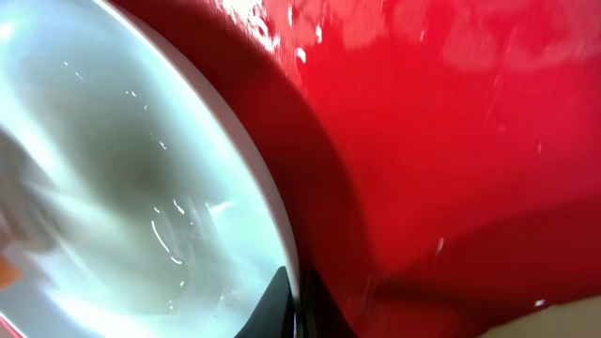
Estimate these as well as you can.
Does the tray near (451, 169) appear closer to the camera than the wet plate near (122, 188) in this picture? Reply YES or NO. YES
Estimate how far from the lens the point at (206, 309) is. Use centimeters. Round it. 12cm
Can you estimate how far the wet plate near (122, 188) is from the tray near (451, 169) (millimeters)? 110mm
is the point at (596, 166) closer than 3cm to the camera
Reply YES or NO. NO
